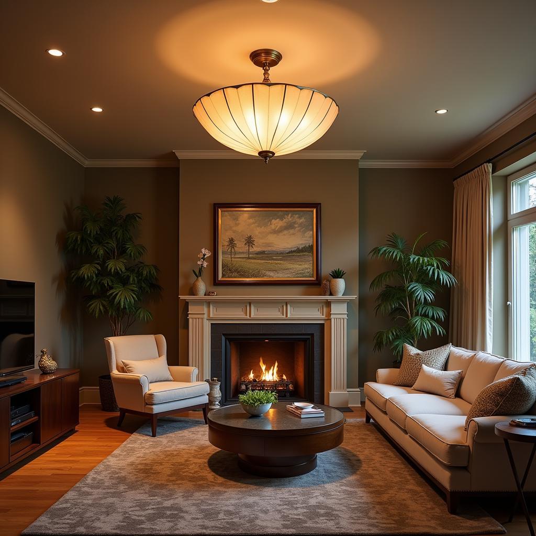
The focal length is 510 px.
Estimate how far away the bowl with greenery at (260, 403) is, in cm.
383.6
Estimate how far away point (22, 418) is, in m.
3.957
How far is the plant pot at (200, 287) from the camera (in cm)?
585.5
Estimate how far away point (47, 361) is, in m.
4.586
